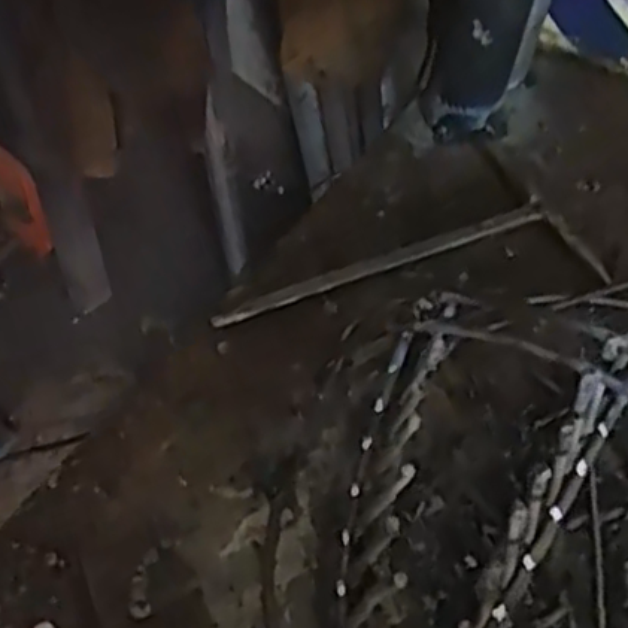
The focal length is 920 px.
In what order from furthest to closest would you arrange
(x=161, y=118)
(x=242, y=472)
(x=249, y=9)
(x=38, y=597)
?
(x=249, y=9) > (x=161, y=118) > (x=242, y=472) > (x=38, y=597)

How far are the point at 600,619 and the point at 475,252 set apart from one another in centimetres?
20.3

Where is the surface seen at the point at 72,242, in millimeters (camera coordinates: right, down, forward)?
(-379, -114, 1435)

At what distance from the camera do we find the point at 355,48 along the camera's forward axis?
1.18m

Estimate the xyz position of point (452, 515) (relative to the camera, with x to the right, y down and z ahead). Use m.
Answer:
(0.066, 0.094, 0.448)

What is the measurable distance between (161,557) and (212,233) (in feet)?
3.35

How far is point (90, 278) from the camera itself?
1.50 metres

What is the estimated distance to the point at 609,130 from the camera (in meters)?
0.59

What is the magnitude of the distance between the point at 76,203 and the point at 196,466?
98.7 cm

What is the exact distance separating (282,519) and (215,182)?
3.048 ft

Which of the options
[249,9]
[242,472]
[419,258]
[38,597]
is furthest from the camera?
[249,9]

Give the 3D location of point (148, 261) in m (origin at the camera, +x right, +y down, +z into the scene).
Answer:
(-0.266, -0.086, 1.473)

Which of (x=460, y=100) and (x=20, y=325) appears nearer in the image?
(x=460, y=100)

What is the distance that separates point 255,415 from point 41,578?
0.12 meters

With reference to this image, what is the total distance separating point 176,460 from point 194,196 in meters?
0.94

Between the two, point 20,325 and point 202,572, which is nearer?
point 202,572

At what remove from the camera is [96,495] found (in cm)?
44.8

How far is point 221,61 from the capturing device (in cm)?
138.6

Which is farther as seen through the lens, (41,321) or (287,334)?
(41,321)

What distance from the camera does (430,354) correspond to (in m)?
0.39

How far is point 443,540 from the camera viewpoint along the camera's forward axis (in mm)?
442

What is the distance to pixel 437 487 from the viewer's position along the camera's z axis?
1.490 feet

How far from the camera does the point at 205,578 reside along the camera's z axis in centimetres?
42.4
